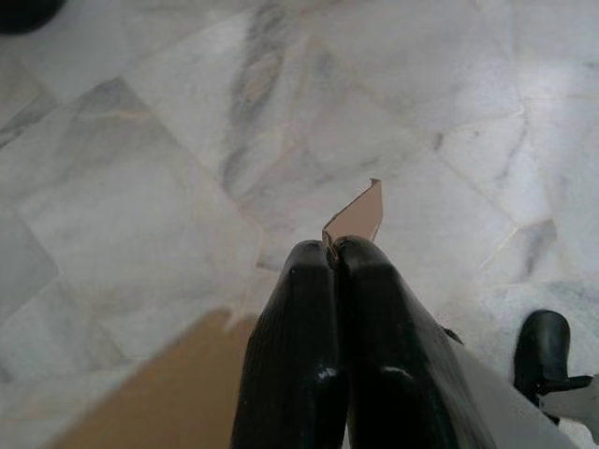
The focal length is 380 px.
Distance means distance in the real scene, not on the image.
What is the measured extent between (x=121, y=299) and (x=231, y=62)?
49.6 cm

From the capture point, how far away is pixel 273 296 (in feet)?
0.25

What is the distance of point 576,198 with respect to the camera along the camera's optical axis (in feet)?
2.11

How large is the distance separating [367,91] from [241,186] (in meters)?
0.29

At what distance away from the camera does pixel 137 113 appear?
2.478 feet

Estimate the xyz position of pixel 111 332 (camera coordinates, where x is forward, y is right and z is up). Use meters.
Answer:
(0.686, -0.344, -0.190)

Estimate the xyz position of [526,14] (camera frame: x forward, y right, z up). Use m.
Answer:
(0.708, 0.418, 0.399)

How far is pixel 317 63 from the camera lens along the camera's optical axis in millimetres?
724

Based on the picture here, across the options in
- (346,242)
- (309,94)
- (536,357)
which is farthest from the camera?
(309,94)

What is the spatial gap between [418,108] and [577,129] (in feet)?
0.90

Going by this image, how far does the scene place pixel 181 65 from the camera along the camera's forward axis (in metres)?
0.76

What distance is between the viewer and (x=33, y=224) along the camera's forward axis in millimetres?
735

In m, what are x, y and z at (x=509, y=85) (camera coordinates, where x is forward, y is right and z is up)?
(0.686, 0.375, 0.257)

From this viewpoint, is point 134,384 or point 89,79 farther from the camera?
point 89,79

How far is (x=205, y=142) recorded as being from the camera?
0.72 m

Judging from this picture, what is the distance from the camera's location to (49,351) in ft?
2.27

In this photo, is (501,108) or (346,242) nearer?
(346,242)

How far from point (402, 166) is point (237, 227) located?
0.32 m

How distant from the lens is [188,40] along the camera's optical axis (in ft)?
2.54

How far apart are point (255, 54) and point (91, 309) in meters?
0.57

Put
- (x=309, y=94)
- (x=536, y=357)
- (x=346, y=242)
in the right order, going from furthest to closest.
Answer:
(x=309, y=94) → (x=536, y=357) → (x=346, y=242)

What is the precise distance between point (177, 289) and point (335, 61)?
0.52 meters
